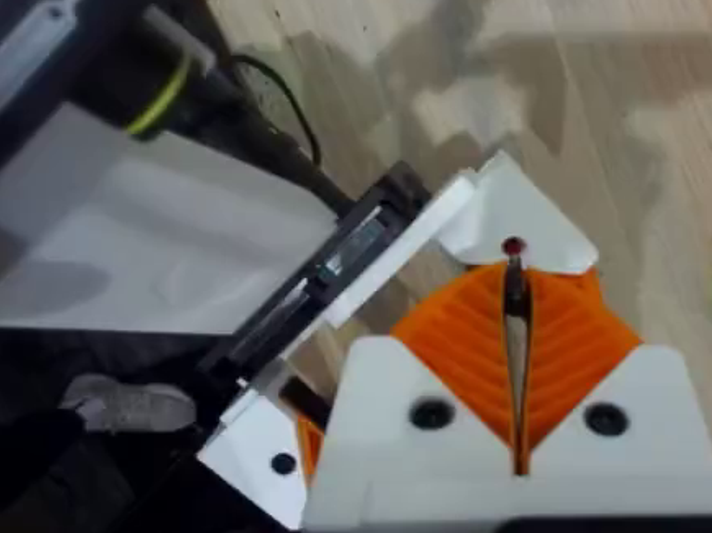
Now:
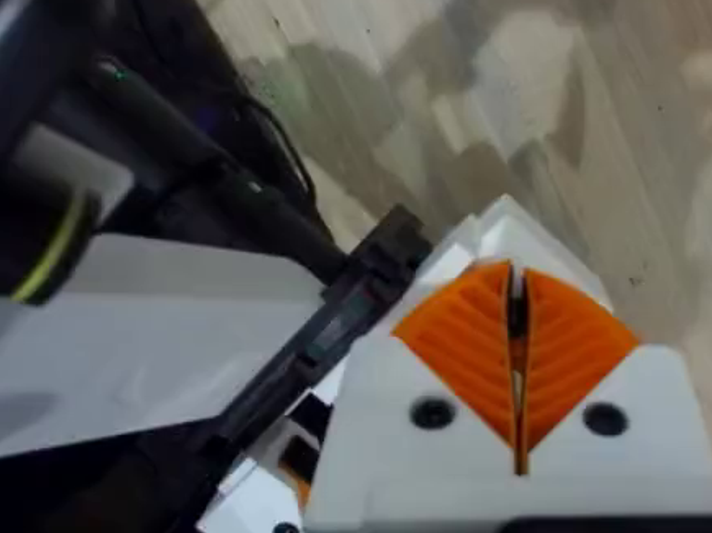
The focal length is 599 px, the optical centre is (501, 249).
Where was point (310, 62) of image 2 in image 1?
[305, 53]
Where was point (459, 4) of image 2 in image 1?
[450, 8]
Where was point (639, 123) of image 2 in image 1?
[606, 127]
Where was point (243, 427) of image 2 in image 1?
[252, 351]
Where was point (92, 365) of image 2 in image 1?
[153, 241]
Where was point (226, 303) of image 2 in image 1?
[265, 208]
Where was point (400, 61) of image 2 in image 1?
[390, 56]
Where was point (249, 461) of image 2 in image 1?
[252, 393]
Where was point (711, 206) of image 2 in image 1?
[666, 206]
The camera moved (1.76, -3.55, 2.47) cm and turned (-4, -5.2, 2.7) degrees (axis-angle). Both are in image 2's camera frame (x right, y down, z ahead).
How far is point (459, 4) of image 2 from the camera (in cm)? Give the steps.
Same point in image 1: (450, 8)
Lens distortion: small
Without the rotation = (450, 8) rotated by (4, 5.2, -2.7) degrees = (491, -39)
Disparity in y = -39 - 4 = -43 px
Pixels from centre = -39 - 249 = -288 px
Depth = (focal length * move down - pixels from centre * move ahead) / disparity = (599 * (-3.55) - (-288) * 2.47) / (-43) = (-2126.45 - (-711.36)) / (-43) = -1415.09 / (-43) = 32.9 cm
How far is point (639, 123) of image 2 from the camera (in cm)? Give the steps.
Same point in image 1: (606, 127)
Lens distortion: small
Without the rotation = (606, 127) rotated by (4, 5.2, -2.7) degrees = (658, 73)
Disparity in y = 73 - 123 = -50 px
Pixels from centre = 73 - 249 = -176 px
Depth = (focal length * move down - pixels from centre * move ahead) / disparity = (599 * (-3.55) - (-176) * 2.47) / (-50) = (-2126.45 - (-434.72)) / (-50) = -1691.73 / (-50) = 33.8 cm
